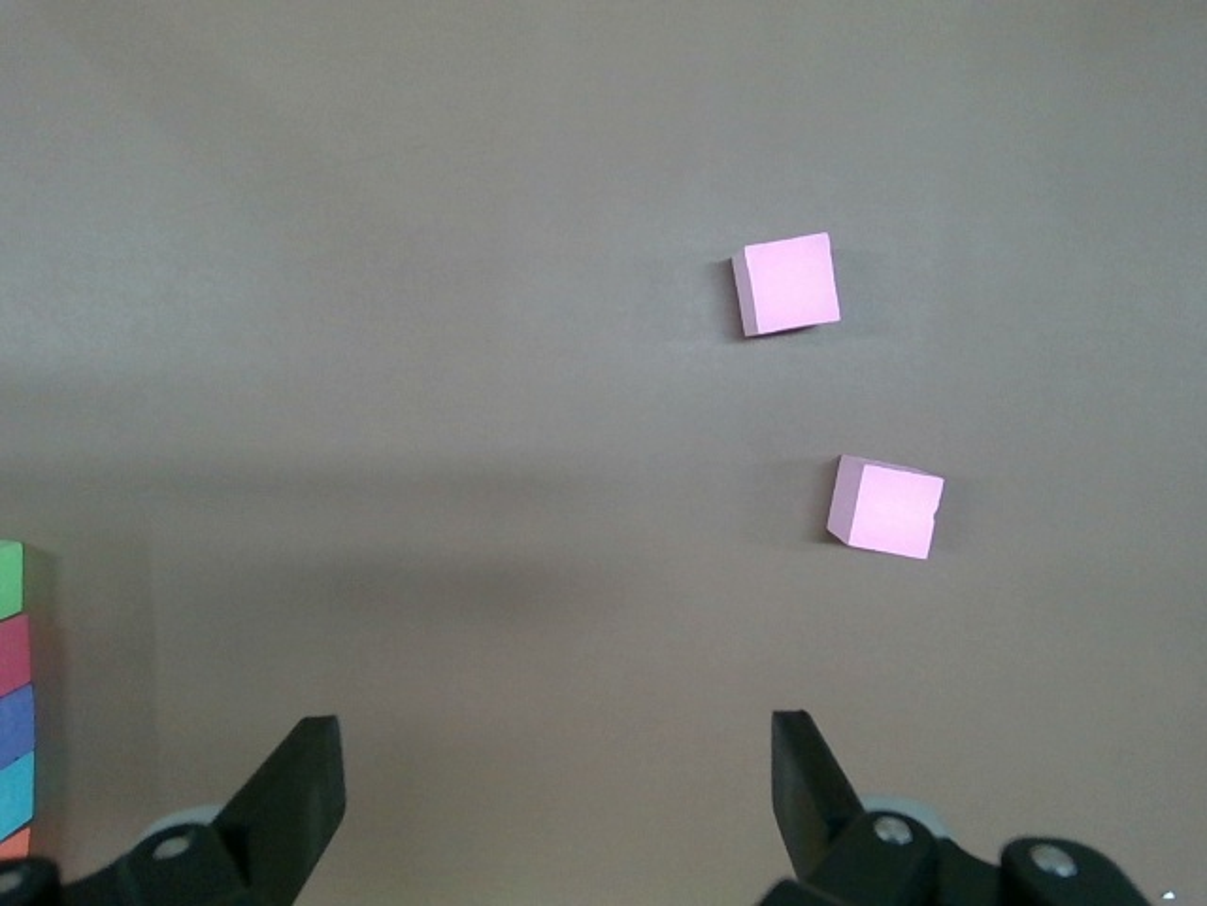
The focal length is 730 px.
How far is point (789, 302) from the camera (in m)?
0.52
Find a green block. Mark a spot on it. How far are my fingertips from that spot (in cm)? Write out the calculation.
Where the fingertips would meet: at (560, 721), depth ~ 16.4 cm
Green block: at (12, 578), depth ~ 59.8 cm
Forward = object depth - fingertip depth = 59.8 - 16.4 = 43.4 cm
Right of the fingertips ~ -48.2 cm
Down from the fingertips ~ 4.2 cm
Total distance = sqrt(forward**2 + right**2 + down**2) = sqrt(43.4**2 + (-48.2)**2 + 4.2**2) = 65.0 cm
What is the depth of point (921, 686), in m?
0.61
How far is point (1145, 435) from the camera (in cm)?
58.2
